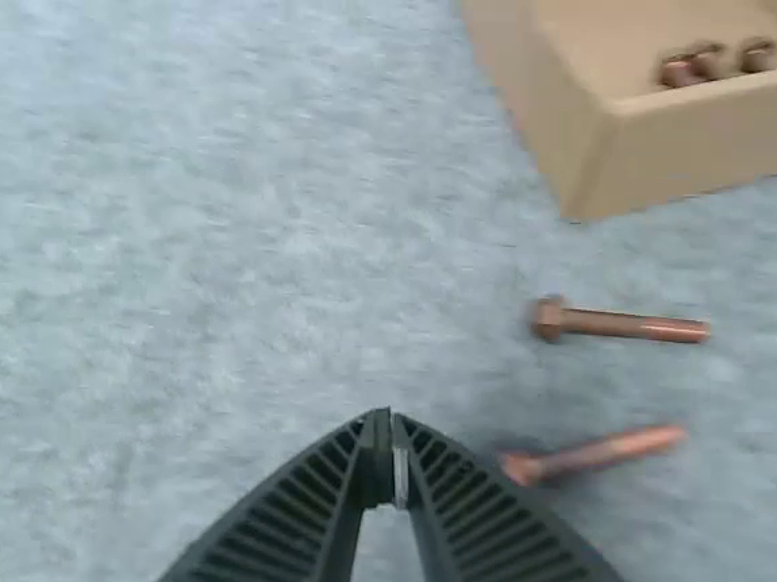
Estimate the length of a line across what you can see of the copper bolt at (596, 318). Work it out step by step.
Actual size ≈ 7.0 cm
Edge pixels: (531, 318), (693, 320)
Size in pixels = √((693 − 531)² + (320 − 318)²) = 162 px
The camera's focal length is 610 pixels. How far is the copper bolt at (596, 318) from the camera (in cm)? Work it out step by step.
Depth = focal length × actual size ÷ size in pixels = 610 × 7.0 ÷ 162 = 26.4 cm
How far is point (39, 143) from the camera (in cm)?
29.4
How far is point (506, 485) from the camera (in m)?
0.101
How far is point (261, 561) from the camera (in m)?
0.084
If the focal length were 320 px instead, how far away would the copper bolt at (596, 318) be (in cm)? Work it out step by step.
Depth = focal length × actual size ÷ size in pixels = 320 × 7.0 ÷ 162 = 13.8 cm
